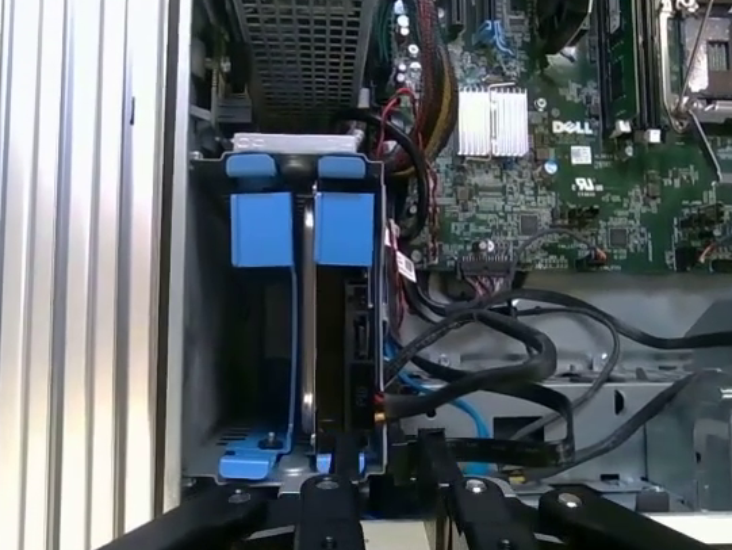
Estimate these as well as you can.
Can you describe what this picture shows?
It looks down into an open Dell computer with a drive bay, a circuit board and loose cables, with dark gripper parts along the bottom edge.
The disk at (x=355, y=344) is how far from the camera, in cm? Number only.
19.2
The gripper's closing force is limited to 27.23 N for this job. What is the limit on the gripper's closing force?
27.23 N
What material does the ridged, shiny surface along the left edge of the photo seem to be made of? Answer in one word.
Metal
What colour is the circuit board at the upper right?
Green
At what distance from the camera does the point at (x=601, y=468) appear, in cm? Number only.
24.8
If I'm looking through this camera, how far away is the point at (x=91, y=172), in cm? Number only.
34.0
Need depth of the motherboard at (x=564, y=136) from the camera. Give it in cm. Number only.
34.9
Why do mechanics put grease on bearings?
Grease reduces friction and wear between the moving parts.
